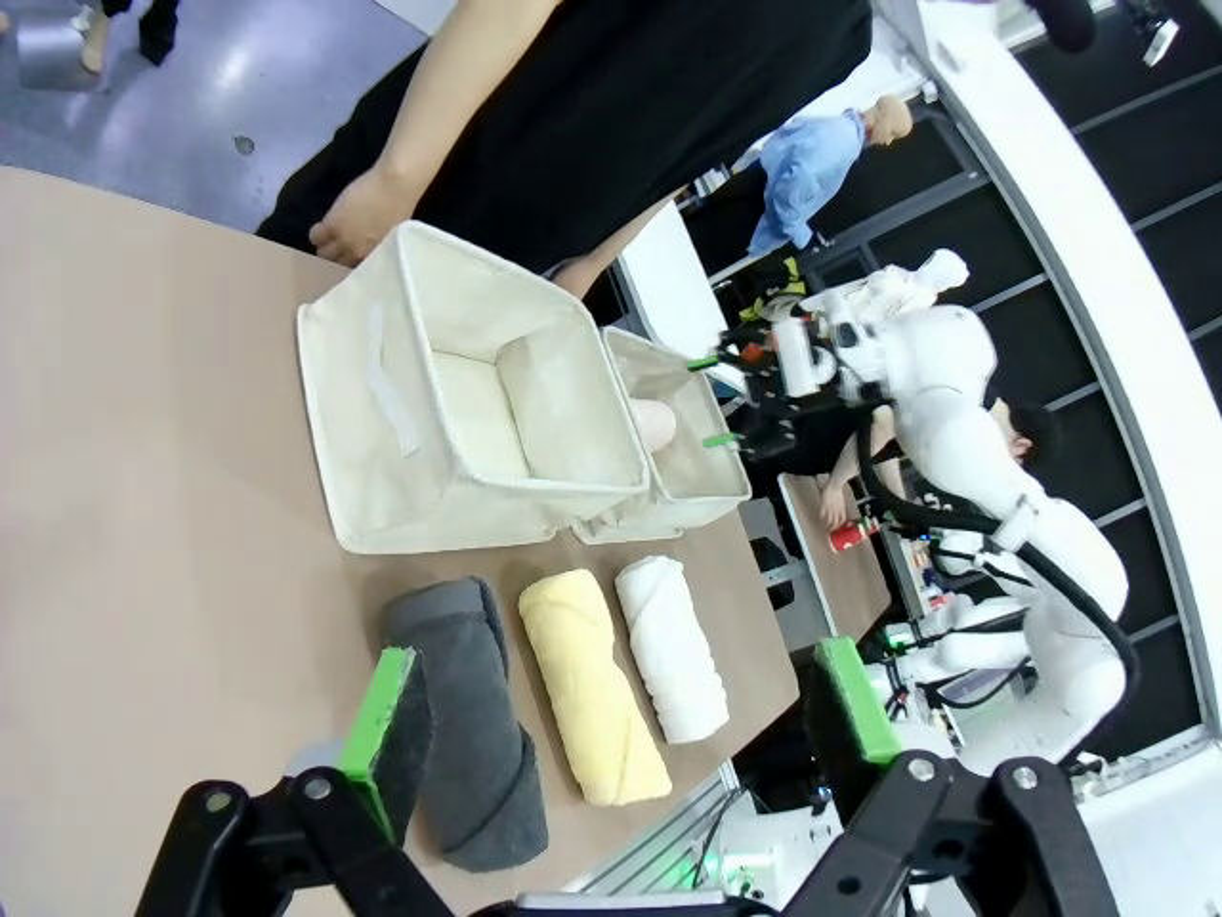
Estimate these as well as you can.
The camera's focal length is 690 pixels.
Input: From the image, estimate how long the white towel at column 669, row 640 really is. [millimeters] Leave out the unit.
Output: 210
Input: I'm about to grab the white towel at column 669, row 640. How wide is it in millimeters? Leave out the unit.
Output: 81
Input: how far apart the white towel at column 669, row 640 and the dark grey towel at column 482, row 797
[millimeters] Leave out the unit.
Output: 353
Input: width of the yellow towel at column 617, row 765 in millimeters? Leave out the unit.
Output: 68
